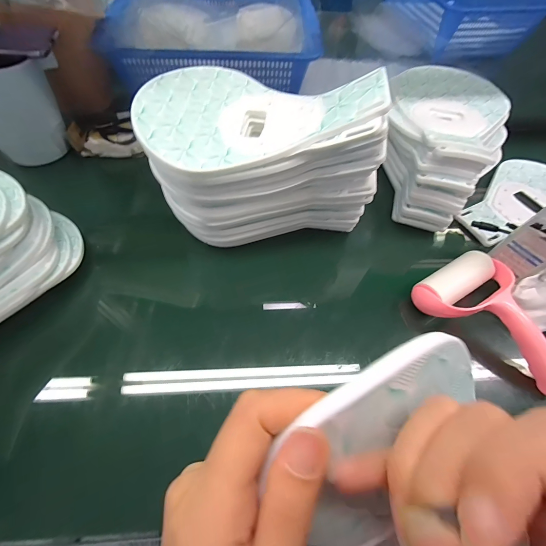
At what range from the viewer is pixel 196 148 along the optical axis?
285mm

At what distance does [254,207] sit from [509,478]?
32.5 centimetres

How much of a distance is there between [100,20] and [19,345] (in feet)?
1.805

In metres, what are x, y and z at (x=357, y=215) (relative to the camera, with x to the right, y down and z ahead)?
(0.114, -0.077, 0.389)

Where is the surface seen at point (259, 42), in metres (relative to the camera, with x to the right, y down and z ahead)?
(-0.025, -0.418, 0.524)

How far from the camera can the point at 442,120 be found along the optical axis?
1.416 feet

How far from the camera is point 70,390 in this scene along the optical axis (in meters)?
0.974

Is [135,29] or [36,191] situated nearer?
[135,29]

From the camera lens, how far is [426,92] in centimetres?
45.5

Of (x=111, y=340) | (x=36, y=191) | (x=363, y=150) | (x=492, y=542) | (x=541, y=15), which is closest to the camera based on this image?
(x=492, y=542)

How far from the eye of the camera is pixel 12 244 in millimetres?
315

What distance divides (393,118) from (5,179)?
0.521 m

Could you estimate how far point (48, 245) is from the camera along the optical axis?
35.0 centimetres

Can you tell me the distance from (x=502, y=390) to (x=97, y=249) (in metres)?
0.833

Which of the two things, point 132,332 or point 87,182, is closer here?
point 87,182

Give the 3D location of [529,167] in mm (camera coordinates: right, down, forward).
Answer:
(461, -189, 518)

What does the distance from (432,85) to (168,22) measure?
1.592 feet

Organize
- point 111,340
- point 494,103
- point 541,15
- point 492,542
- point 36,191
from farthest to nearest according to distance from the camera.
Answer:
point 111,340
point 541,15
point 36,191
point 494,103
point 492,542

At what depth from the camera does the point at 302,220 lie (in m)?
0.404

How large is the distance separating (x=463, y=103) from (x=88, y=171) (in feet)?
2.438

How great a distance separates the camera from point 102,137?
1.658 ft

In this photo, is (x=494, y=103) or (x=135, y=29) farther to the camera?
(x=135, y=29)

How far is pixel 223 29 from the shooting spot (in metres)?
0.589
